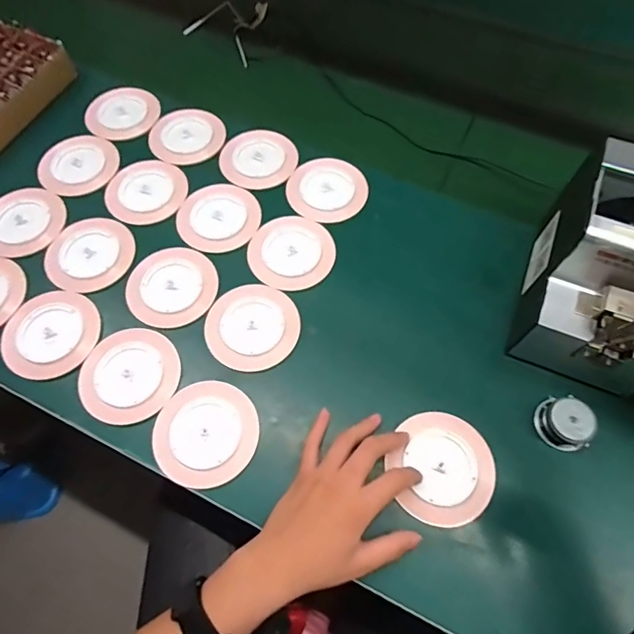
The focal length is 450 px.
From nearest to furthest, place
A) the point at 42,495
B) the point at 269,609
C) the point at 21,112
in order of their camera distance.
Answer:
the point at 269,609
the point at 21,112
the point at 42,495

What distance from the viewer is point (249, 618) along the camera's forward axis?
348 mm

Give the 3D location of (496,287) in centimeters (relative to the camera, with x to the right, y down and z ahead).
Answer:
(20.4, -3.4, 51.1)

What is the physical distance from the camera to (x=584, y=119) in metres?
0.664

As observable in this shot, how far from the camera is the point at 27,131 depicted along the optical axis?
0.614 metres

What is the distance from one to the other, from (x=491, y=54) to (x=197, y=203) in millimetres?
491

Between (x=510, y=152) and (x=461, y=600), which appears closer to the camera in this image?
(x=461, y=600)

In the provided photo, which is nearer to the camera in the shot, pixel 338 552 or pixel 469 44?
pixel 338 552

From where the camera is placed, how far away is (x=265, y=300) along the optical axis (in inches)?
19.62

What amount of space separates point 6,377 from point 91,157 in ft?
0.994

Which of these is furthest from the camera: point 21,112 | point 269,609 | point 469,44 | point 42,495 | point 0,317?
point 42,495

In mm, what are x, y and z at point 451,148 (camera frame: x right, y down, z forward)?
(188, -236, 626)

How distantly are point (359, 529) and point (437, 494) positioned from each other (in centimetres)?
9.0

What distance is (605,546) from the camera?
45.4 cm

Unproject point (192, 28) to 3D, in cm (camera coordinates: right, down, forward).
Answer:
(-20.2, -46.8, 72.7)

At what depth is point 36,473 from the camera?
104.2cm

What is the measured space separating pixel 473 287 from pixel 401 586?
0.315m

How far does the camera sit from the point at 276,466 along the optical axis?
16.79 inches

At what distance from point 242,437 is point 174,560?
21.7cm

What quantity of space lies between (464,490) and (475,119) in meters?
0.522

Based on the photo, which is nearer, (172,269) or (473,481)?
(473,481)

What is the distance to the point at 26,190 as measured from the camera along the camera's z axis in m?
0.569

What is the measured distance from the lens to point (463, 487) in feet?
1.372
